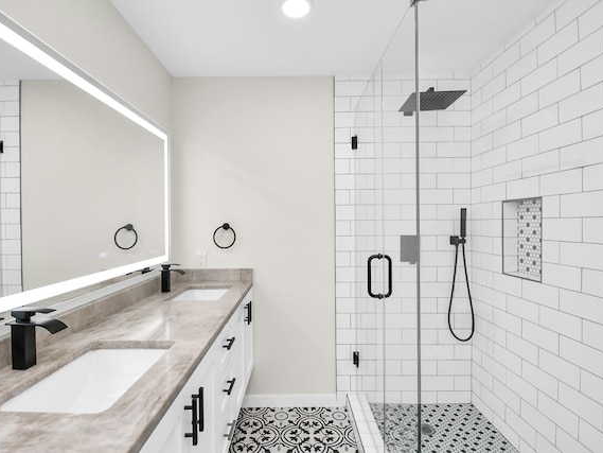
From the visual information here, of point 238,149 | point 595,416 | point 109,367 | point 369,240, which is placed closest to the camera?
point 595,416

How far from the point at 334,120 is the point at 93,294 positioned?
204 cm

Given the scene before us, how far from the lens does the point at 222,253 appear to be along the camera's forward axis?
2.74 metres

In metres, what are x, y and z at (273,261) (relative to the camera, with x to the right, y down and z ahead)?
(-0.22, 0.28, 2.75)

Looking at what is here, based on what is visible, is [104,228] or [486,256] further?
[104,228]

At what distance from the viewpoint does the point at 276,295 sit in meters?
2.75

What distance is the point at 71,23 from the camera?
150cm

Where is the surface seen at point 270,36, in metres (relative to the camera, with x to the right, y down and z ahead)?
(-0.20, -1.21, 2.19)

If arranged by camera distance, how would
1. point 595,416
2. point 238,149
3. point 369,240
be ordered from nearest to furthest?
1. point 595,416
2. point 369,240
3. point 238,149

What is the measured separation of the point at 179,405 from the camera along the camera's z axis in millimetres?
1049

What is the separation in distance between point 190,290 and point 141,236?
572 millimetres

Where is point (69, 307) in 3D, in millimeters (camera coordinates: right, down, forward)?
(-1012, 351, 1479)

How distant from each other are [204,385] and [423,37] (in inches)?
62.6

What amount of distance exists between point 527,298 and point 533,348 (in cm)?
19

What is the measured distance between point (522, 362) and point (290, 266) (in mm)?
1720

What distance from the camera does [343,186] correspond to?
9.00 ft

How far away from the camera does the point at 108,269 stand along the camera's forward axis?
1.83 metres

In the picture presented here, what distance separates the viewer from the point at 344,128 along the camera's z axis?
2.75m

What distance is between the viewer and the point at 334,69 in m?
2.65

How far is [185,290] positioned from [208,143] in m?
1.15

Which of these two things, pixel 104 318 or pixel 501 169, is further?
pixel 104 318

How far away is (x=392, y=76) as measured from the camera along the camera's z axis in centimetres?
162

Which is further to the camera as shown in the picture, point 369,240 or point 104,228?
point 369,240
